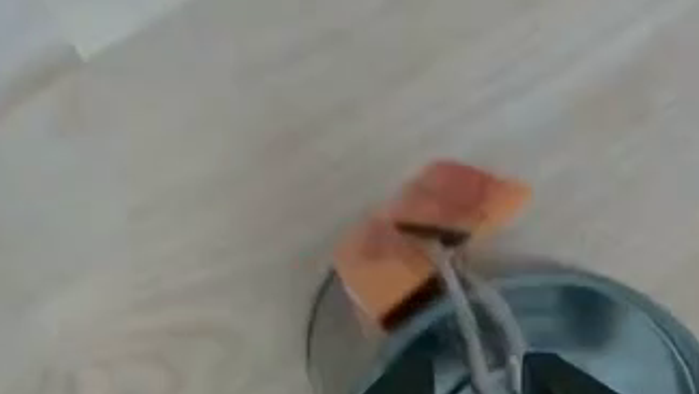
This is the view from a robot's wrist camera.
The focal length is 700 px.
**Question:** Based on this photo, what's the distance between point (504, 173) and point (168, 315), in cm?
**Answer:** 10.5 centimetres

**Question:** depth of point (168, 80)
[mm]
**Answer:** 195 millimetres

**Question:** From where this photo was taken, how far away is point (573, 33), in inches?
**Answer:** 8.0 inches

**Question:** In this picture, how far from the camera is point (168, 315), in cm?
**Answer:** 19.9 centimetres

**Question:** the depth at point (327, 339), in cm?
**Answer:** 20.2 centimetres

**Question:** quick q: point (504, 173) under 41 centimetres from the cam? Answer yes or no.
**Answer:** Yes

